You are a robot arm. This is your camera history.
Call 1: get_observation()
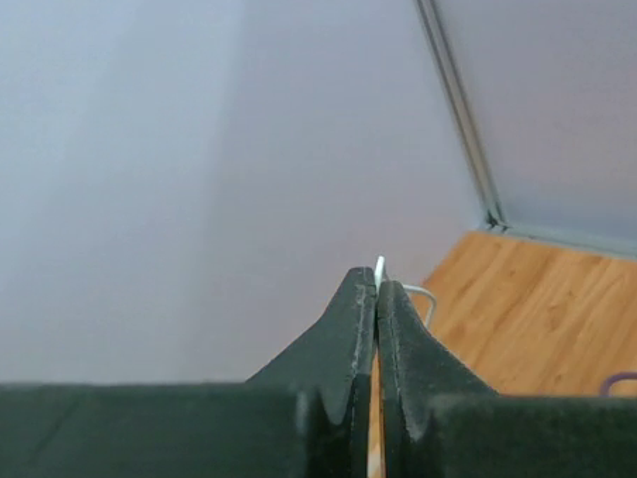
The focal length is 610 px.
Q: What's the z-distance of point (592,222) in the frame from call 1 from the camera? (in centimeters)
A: 107.6 cm or so.
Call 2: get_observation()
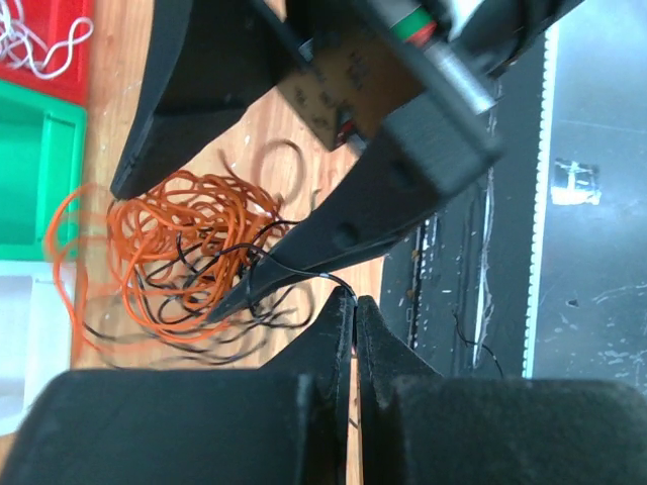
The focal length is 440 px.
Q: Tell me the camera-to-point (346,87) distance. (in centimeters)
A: That's 12.5 cm.
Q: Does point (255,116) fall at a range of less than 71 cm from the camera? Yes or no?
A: Yes
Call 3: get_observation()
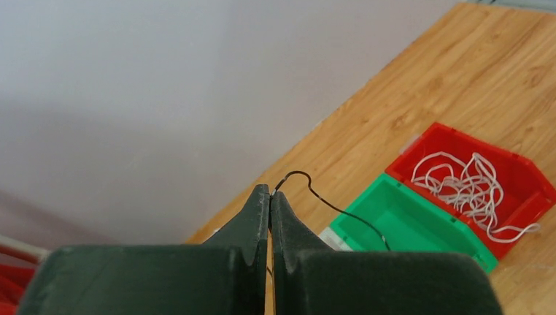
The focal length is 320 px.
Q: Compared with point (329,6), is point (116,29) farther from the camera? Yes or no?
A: No
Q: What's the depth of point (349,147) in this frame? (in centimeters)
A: Depth: 65.7 cm.
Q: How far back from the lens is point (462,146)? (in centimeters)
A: Estimated at 47.7 cm.
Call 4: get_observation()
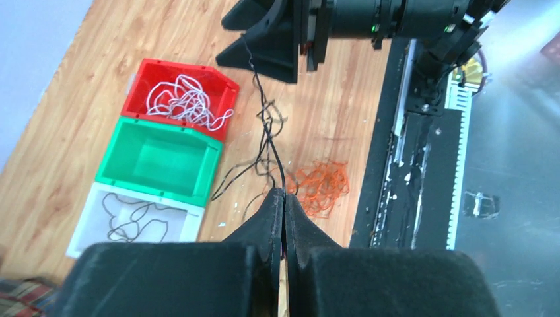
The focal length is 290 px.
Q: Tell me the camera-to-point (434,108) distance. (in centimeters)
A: Somewhere near 53.6 cm.
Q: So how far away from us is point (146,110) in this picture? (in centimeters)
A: 54.7 cm or so.
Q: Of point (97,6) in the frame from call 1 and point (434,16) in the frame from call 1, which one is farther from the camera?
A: Point (434,16) in the frame from call 1 is further.
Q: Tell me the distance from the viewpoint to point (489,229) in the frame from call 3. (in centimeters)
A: Point (489,229) in the frame from call 3 sits about 41.8 cm away.
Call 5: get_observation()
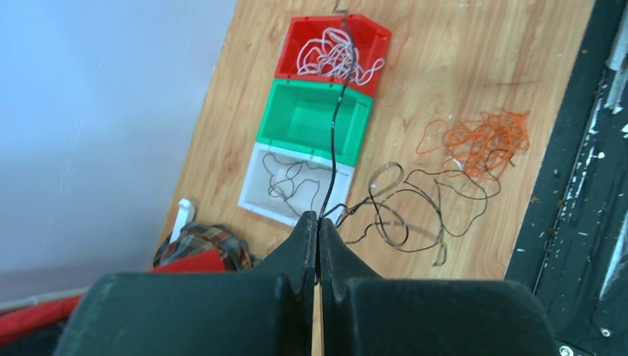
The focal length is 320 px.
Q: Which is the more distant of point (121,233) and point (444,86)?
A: Farther: point (121,233)
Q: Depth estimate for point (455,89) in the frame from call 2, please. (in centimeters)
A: I'd estimate 8.9 cm.
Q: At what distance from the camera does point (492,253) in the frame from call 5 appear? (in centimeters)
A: 45.3 cm or so.
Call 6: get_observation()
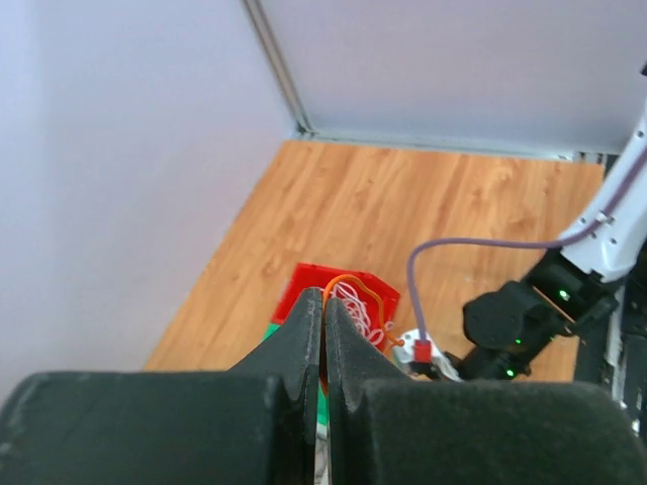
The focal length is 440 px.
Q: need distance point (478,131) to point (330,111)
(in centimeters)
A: Somewhere around 35.6 cm.
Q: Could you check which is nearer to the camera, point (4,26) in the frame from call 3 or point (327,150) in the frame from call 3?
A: That would be point (4,26) in the frame from call 3.
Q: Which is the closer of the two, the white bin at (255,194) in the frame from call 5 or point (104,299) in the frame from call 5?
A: Point (104,299) in the frame from call 5 is in front.
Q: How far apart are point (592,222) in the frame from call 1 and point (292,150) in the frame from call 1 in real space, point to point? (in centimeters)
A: Looks like 57.8 cm.
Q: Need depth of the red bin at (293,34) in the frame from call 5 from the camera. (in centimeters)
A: I'd say 59.0 cm.
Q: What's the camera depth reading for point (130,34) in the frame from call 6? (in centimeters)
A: 70.6 cm or so.
